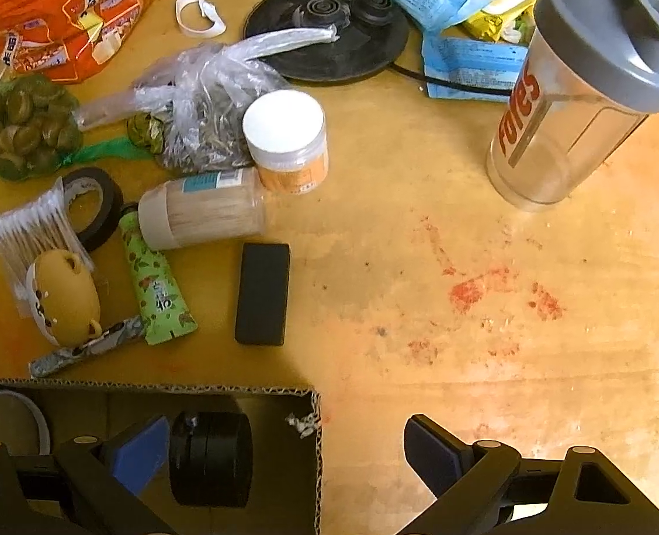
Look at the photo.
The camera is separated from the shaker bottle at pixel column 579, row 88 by nineteen centimetres.
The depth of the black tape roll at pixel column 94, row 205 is thirty-three centimetres.
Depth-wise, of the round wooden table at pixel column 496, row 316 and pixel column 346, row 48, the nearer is the round wooden table at pixel column 496, row 316.
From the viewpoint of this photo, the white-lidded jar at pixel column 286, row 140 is twenty-seven centimetres away.
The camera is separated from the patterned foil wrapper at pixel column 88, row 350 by twenty-eight centimetres.
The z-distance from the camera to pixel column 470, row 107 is thirty-five centimetres.
